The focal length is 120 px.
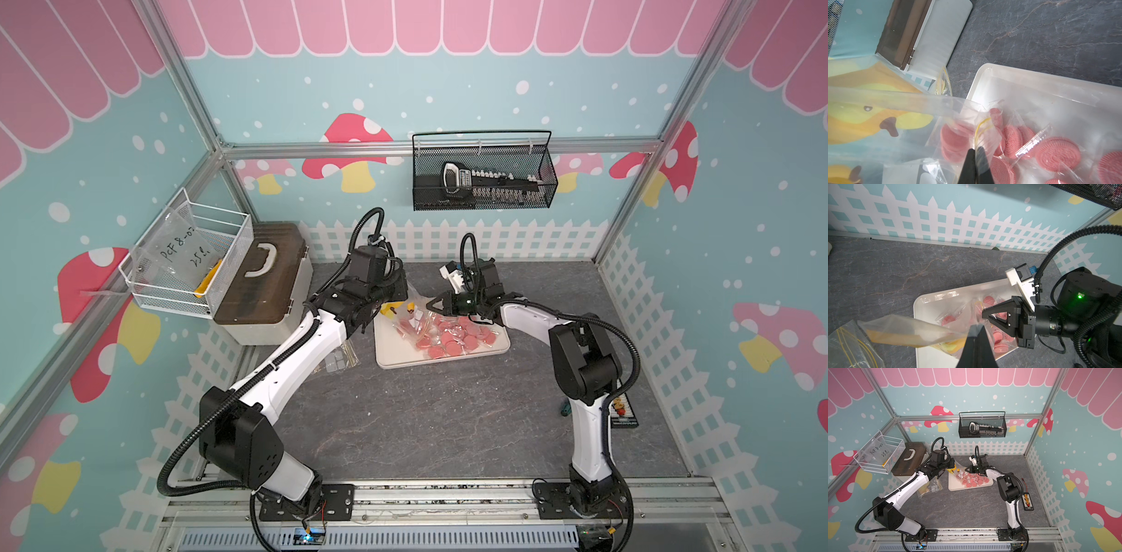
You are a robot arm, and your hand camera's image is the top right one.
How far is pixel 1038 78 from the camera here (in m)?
0.182

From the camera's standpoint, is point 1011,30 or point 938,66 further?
point 938,66

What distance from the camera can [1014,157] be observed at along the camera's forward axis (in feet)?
0.535

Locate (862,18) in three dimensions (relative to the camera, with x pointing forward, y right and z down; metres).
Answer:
(0.423, -0.414, -0.252)

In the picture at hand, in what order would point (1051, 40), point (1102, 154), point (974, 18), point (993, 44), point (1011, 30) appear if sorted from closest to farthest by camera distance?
point (1102, 154) → point (1051, 40) → point (1011, 30) → point (993, 44) → point (974, 18)

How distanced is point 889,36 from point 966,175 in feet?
1.425

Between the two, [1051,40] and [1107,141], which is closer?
[1107,141]

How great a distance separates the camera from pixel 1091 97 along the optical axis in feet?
0.449

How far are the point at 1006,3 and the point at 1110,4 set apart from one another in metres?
0.213

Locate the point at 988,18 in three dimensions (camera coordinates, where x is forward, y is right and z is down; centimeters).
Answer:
(35.3, 4.1, -21.0)

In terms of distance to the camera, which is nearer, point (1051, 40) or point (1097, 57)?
point (1097, 57)

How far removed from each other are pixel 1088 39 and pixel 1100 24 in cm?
2.0

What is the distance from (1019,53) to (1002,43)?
6.0 centimetres

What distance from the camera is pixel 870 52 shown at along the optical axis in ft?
1.548

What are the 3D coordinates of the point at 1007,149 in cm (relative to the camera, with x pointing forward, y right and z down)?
(17.3, 4.8, 8.0)

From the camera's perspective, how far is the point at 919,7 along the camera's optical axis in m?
0.361

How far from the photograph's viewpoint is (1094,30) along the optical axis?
15.8 cm

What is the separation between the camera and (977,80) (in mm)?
281

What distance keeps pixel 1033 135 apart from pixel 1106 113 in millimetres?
78

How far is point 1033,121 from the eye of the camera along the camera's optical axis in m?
0.177

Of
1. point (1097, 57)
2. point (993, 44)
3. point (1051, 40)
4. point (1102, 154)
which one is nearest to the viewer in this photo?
point (1102, 154)

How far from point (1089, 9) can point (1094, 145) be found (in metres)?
0.173

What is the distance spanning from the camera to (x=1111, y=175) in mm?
105
